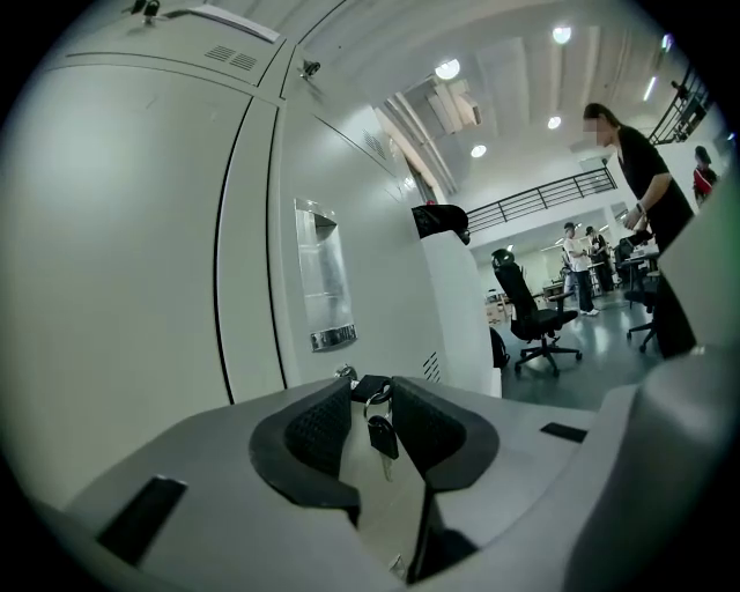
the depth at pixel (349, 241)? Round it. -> 7 inches from the camera.
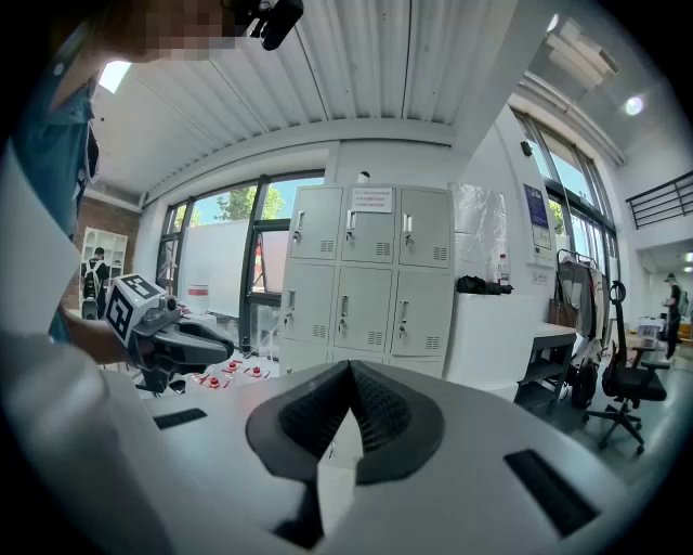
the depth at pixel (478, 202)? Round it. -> 33 inches from the camera.
